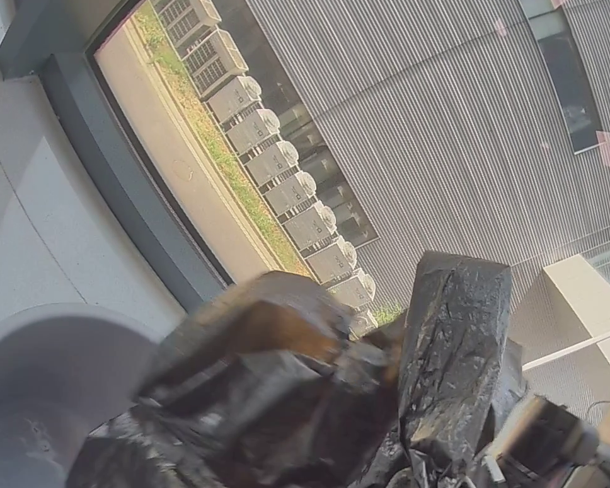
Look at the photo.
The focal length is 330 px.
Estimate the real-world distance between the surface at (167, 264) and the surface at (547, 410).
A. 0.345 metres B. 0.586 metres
B. 0.586 metres
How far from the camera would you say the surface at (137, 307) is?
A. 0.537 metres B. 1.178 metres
A. 0.537 metres
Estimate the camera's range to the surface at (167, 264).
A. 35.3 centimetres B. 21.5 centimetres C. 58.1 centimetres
C. 58.1 centimetres
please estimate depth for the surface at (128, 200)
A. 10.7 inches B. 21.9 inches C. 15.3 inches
B. 21.9 inches
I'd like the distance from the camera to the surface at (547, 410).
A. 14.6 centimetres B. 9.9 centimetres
A. 14.6 centimetres
